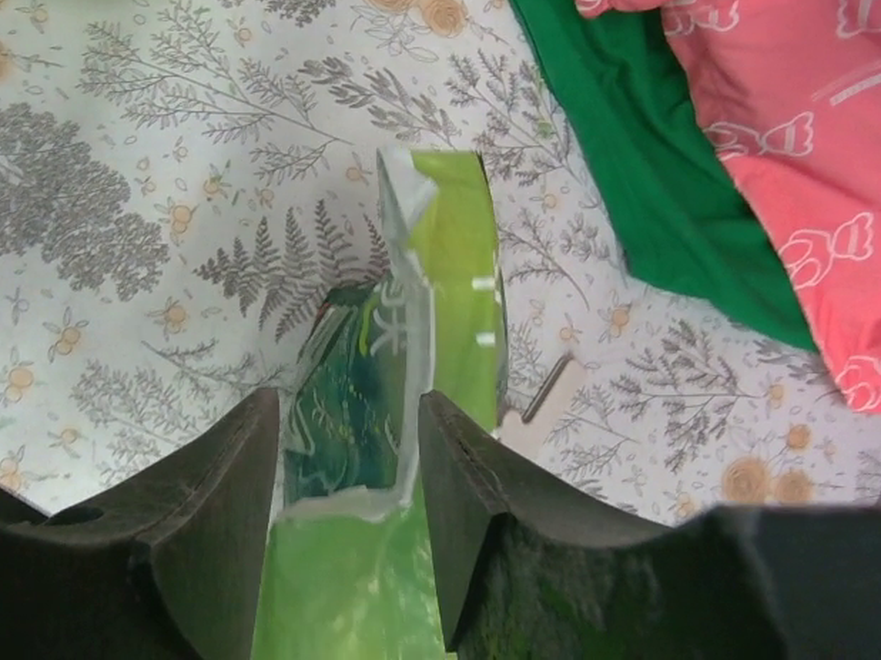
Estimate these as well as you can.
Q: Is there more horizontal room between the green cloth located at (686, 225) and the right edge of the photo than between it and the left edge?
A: no
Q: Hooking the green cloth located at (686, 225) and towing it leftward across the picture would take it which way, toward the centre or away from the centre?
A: toward the centre
